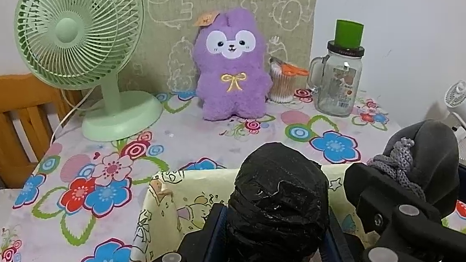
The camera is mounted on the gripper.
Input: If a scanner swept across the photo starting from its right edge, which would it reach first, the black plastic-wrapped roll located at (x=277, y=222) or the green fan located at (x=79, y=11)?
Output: the black plastic-wrapped roll
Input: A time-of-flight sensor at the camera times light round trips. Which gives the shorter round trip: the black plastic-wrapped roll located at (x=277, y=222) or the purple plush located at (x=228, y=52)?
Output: the black plastic-wrapped roll
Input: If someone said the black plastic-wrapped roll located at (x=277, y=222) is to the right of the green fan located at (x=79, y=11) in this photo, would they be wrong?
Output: no
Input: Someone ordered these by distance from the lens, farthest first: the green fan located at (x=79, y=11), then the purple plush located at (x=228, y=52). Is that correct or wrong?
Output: wrong
